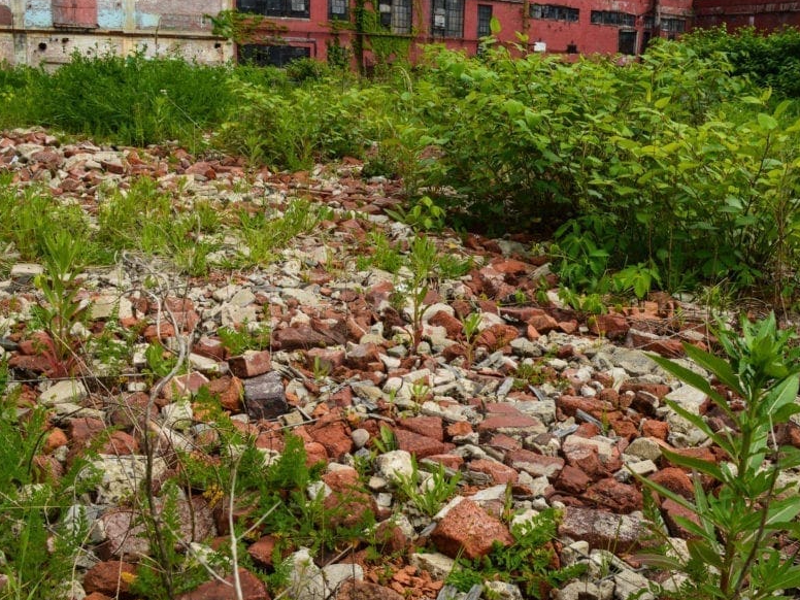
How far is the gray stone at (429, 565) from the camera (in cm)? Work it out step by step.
Opposite edges: (412, 554), (450, 572)
True size ≈ 11.3 cm
Size in the image = √((450 - 412)² + (572 - 554)²) = 42 px
Focal length ≈ 860 px
Depth = focal length · true size / size in the image = 860 · 11.3 / 42 = 231.4 cm
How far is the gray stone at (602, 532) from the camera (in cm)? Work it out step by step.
Opposite edges: (560, 522), (644, 537)
True size ≈ 23.9 cm
Size in the image = √((644 - 560)² + (537 - 522)²) = 85 px
Depth = focal length · true size / size in the image = 860 · 23.9 / 85 = 241.8 cm
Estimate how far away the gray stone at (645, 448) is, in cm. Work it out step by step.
Opposite edges: (622, 453), (661, 453)
True size ≈ 13.2 cm
Size in the image = 661 - 622 = 39 px
Depth = focal length · true size / size in the image = 860 · 13.2 / 39 = 291.1 cm
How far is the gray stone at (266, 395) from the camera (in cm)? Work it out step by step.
Opposite edges: (268, 372), (268, 419)
True size ≈ 16.4 cm
Size in the image = 419 - 372 = 47 px
Depth = focal length · true size / size in the image = 860 · 16.4 / 47 = 300.1 cm
